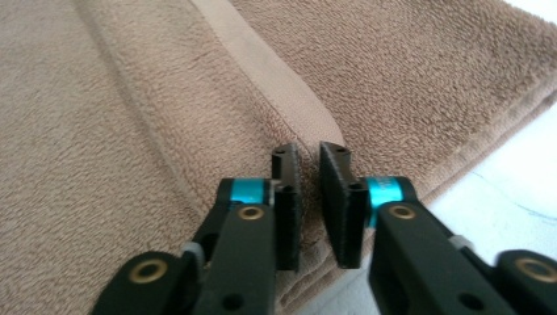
The photo places the towel near (132, 131) at a depth of fourteen centimetres.
A straight line from point (413, 176) to point (22, 141) would be nineteen centimetres long.
The distance between the camera and point (511, 105) comes out to ten centimetres.
The estimated depth of point (22, 141) from the camera is fifteen centimetres.
